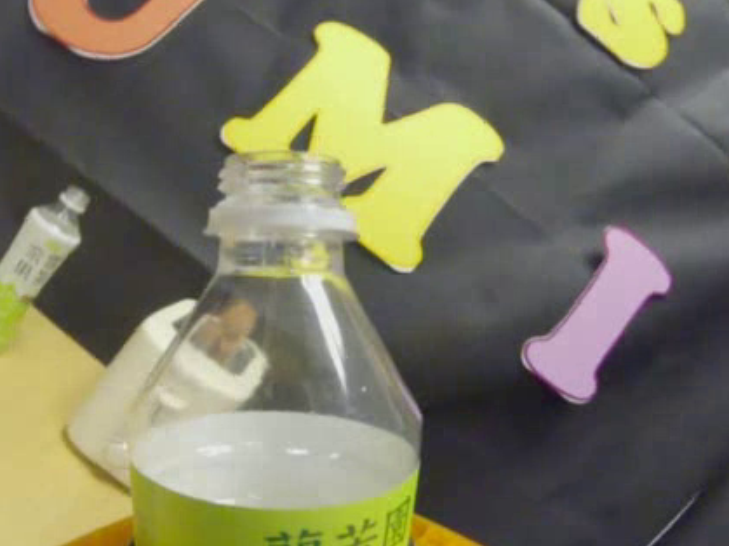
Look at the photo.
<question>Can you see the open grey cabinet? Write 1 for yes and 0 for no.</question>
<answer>0</answer>
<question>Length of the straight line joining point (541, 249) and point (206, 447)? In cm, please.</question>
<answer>About 81.8 cm</answer>
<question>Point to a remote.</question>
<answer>I can't answer that: there isn't a remote in the photo.</answer>
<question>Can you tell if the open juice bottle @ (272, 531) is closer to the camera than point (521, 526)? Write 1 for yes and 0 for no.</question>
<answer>1</answer>
